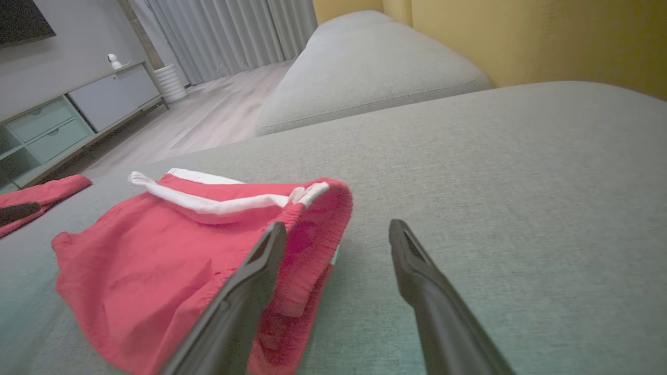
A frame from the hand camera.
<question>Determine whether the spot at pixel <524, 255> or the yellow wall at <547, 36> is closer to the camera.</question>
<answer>The spot at pixel <524, 255></answer>
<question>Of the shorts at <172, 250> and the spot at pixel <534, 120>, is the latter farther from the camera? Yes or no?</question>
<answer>Yes</answer>
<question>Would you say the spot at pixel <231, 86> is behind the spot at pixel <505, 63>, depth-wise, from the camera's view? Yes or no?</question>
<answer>Yes</answer>
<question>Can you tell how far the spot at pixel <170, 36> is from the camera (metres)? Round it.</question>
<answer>3.30 m</answer>
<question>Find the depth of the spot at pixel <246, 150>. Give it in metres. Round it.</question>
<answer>0.37 m</answer>
